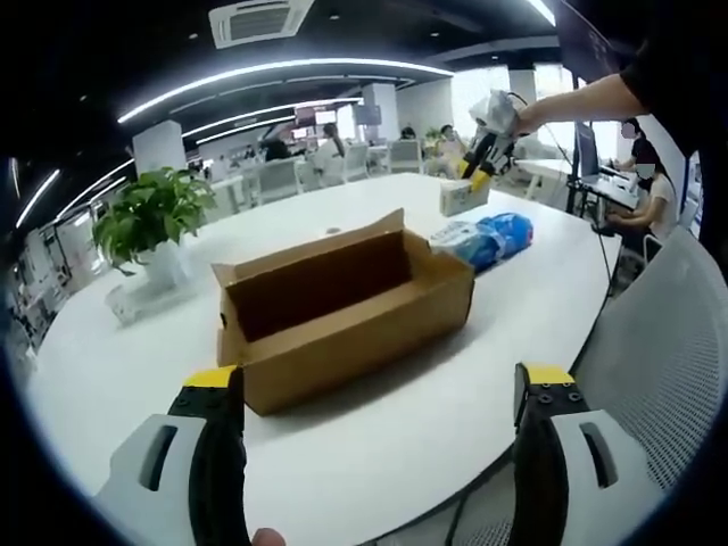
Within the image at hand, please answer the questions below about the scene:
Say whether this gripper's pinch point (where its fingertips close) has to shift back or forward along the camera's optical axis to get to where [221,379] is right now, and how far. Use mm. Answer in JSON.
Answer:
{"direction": "back", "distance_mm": 42}

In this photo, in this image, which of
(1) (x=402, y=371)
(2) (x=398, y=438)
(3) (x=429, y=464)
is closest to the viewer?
(3) (x=429, y=464)

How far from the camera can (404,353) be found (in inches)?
10.40

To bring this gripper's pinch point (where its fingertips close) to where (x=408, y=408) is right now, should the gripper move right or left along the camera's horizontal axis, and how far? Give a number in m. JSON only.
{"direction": "right", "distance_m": 0.038}

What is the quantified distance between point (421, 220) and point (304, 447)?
0.590 meters

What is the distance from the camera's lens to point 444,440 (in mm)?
176

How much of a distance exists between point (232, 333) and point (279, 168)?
222.6cm

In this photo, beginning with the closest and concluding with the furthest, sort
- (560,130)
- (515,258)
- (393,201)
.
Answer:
(515,258)
(393,201)
(560,130)

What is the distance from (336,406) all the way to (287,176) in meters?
2.323

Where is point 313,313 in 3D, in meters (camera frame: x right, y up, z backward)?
(-0.093, -0.075, -0.353)

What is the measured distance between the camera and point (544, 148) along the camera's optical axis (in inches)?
126.40

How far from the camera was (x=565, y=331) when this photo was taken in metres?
0.254

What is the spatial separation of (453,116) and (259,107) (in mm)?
4943

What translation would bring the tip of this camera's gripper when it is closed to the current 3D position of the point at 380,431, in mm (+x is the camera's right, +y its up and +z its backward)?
(9, -113, -69)

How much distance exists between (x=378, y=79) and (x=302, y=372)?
6850 millimetres

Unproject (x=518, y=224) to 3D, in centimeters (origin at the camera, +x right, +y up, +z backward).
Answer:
(30.9, 8.4, -44.9)

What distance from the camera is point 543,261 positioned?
412mm

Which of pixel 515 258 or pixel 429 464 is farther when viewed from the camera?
pixel 515 258

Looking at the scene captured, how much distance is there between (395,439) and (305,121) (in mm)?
3696

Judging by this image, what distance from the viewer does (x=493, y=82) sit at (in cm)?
367.8

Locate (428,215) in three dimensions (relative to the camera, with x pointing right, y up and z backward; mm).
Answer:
(155, 139, -673)

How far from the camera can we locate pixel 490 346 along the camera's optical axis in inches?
10.50

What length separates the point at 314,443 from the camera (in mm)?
184

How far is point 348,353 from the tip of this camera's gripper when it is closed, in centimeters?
10.5

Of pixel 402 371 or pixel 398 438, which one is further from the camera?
pixel 402 371

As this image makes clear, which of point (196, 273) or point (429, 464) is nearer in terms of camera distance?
point (429, 464)

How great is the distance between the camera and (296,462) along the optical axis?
0.164 m
